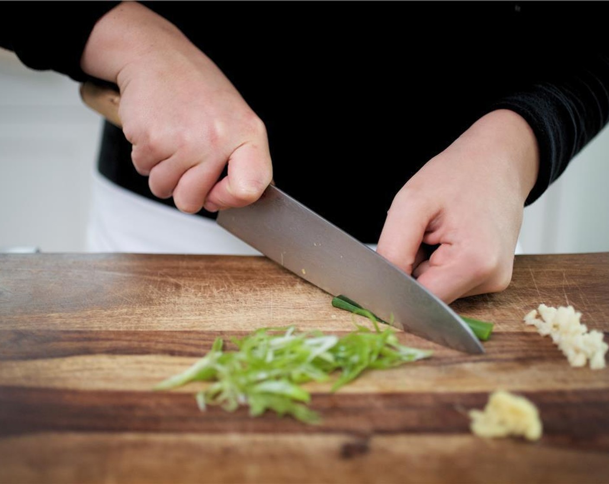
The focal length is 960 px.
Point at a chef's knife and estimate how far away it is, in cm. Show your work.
Position in the image: (330, 256)
Opposite edges: (80, 92), (482, 351)
Size in the image = √((482 - 80)² + (351 - 92)²) = 478 px
Physical size ≈ 32.7 cm
Distance = focal length · physical size / size in the image = 960 · 32.7 / 478 = 65.7 cm
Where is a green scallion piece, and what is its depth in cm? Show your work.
Position in the image: (356, 308)
Opposite edges: (332, 302), (491, 330)
Size in the image = √((491 - 332)² + (330 - 302)²) = 161 px
Physical size ≈ 10.3 cm
Distance = focal length · physical size / size in the image = 960 · 10.3 / 161 = 61.4 cm
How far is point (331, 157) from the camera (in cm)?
79.8
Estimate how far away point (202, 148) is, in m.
0.660
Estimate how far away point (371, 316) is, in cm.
62.7
